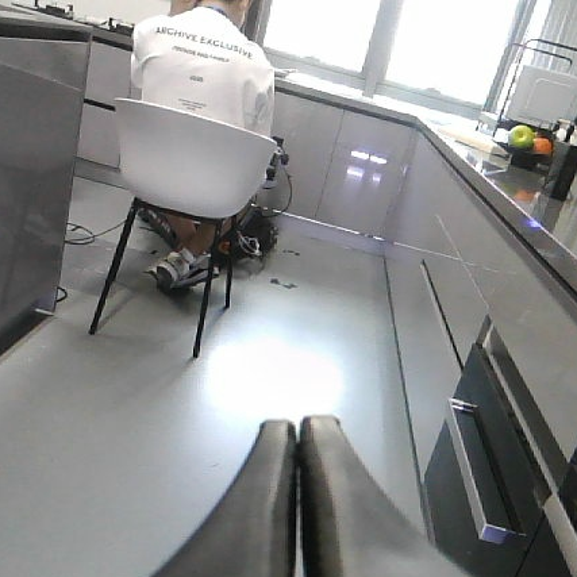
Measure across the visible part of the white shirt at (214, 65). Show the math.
Real size: about 44.5 cm
Endpoints: (133, 42), (274, 82)
Size in the image = sqrt((274 - 133)^2 + (82 - 42)^2) = 147 px
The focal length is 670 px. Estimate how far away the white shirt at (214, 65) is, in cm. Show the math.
Distance from the camera = focal length * real size / size in the image = 670 * 44.5 / 147 = 202.8 cm
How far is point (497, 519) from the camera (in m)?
1.073
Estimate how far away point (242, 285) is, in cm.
297.9
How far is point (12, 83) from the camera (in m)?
1.580
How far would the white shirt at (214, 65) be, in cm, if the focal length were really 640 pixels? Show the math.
Distance from the camera = focal length * real size / size in the image = 640 * 44.5 / 147 = 193.7 cm
